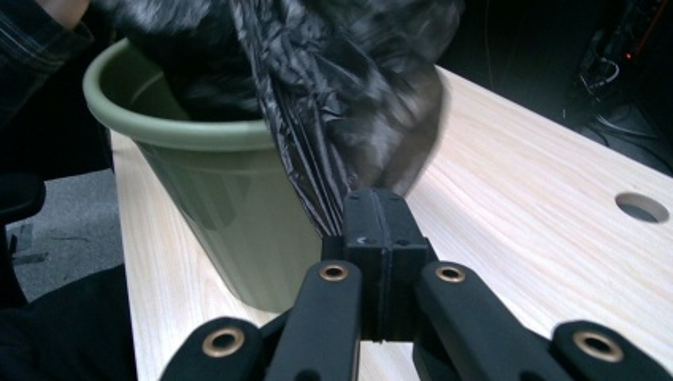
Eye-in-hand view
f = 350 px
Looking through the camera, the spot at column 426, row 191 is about 411 mm away.
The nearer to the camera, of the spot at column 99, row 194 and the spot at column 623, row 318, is the spot at column 623, row 318.
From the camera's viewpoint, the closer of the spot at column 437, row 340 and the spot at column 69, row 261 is the spot at column 437, row 340.
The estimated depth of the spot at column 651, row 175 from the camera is 425 mm.
